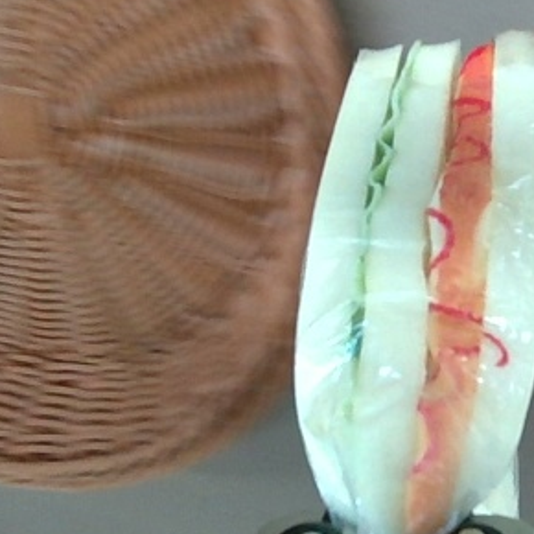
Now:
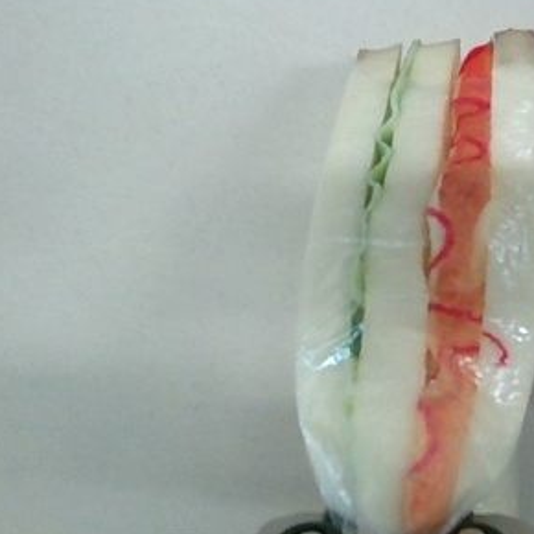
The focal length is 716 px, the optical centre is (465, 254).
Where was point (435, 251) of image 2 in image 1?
moved
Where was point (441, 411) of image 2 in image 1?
moved
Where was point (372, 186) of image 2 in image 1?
moved
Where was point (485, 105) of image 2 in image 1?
moved
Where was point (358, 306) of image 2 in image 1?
moved
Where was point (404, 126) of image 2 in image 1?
moved
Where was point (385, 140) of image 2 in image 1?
moved
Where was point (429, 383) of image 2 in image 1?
moved
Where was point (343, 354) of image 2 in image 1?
moved
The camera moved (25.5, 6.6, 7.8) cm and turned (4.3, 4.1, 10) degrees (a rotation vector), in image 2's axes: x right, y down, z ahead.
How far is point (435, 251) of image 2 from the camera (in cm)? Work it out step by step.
Match in image 1: it moved, so can't triangulate
Depth by eye ≈ 13.6 cm
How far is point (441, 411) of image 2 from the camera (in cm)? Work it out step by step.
Match in image 1: it moved, so can't triangulate
Depth by eye ≈ 12.3 cm
